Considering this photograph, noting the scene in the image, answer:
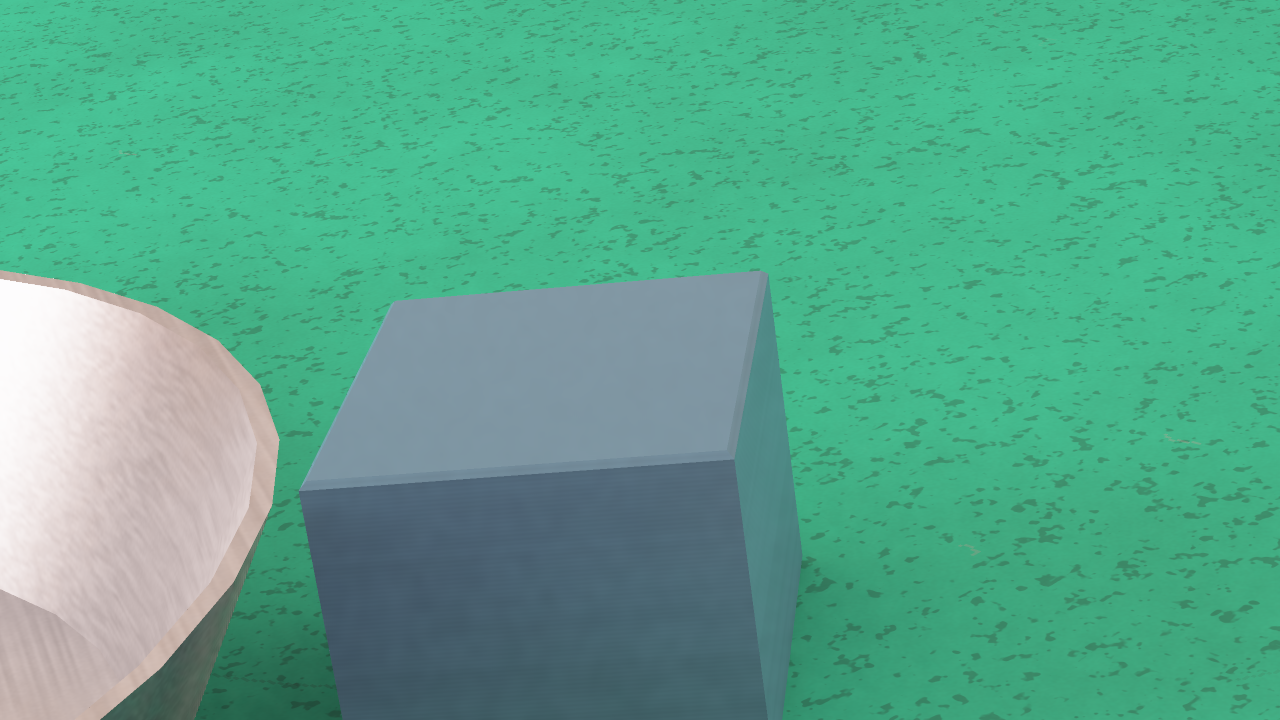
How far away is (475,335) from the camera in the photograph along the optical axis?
40.5 cm

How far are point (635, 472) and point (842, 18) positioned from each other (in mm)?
354

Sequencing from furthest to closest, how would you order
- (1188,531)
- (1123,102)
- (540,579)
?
(1123,102), (1188,531), (540,579)

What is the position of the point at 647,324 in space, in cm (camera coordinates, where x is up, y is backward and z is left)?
(0.5, -40.1, -0.1)

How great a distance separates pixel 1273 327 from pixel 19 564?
0.211 meters

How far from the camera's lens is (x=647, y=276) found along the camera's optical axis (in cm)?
55.2

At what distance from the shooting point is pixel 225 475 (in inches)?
15.56

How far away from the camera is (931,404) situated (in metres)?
0.480

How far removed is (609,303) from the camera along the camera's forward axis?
410 millimetres

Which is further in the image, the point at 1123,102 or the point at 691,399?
the point at 1123,102

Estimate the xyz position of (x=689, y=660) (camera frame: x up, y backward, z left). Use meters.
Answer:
(-0.038, -0.370, -0.006)

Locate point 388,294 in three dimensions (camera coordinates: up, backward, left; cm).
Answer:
(1.3, -56.1, 4.9)

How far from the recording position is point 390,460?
369 mm

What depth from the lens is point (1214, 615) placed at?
1.316 ft

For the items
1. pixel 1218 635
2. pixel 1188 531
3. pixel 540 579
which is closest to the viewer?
pixel 540 579

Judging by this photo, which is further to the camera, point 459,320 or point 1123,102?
point 1123,102

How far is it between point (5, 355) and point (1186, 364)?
19.2cm

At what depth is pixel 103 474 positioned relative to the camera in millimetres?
436

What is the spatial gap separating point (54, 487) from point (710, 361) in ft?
0.384

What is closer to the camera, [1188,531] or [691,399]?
[691,399]

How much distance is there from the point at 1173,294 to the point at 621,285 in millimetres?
135

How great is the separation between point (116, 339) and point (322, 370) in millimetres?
92

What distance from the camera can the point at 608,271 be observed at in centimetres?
55.7
